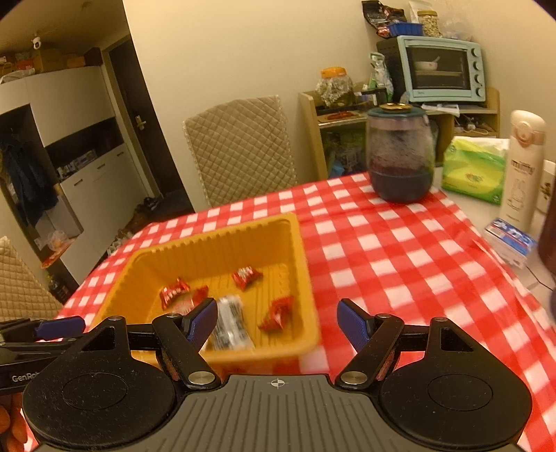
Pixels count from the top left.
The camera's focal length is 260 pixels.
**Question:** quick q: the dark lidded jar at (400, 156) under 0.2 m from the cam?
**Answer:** nope

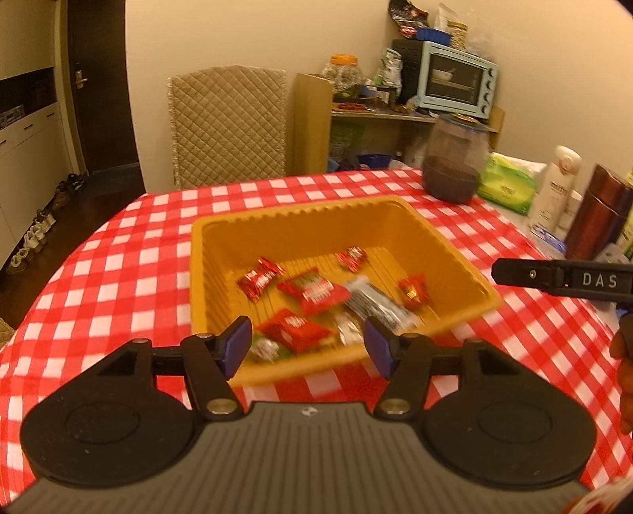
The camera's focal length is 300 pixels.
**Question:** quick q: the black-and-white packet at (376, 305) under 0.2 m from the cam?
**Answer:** nope

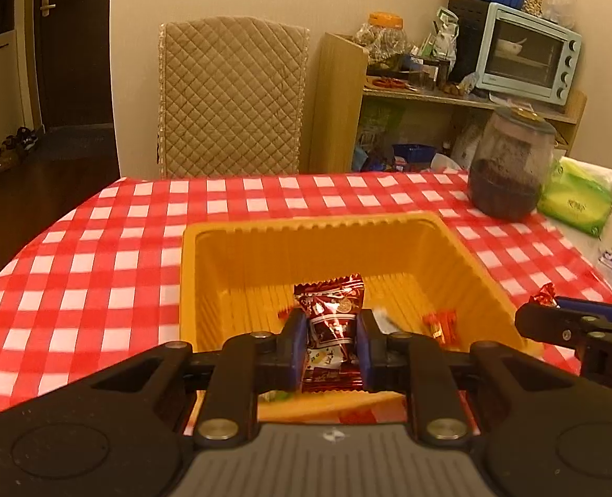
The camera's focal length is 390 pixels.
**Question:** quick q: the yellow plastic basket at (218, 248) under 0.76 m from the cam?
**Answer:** yep

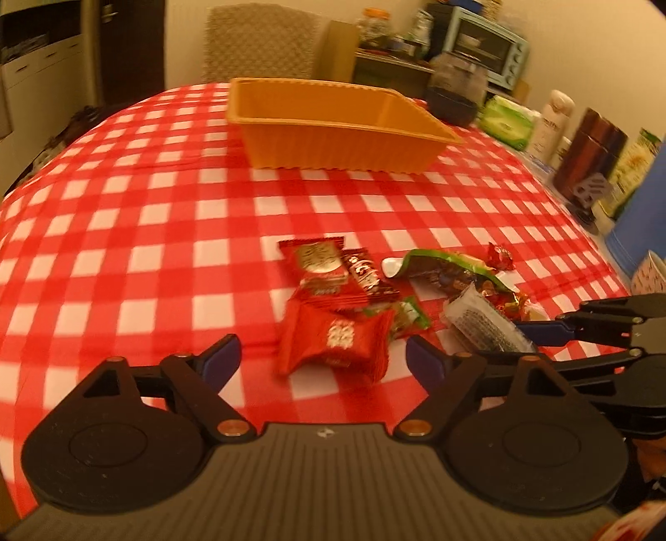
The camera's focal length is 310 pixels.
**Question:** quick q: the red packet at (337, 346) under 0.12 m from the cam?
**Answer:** nope

